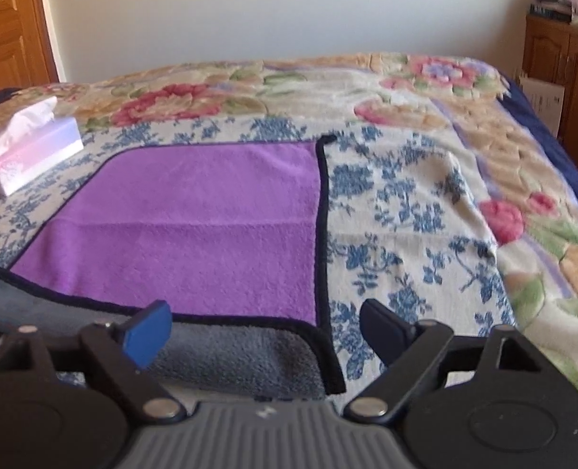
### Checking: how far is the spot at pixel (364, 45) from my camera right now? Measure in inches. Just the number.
55.3

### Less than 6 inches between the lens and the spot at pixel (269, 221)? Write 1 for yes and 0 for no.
0

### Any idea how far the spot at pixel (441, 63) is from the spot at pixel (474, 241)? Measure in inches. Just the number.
27.4

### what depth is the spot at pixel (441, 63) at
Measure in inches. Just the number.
29.6

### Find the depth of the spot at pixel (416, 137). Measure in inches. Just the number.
17.5

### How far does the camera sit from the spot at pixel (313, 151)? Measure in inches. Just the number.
16.0

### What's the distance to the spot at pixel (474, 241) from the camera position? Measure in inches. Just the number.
10.2

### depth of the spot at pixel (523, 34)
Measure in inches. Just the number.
47.0

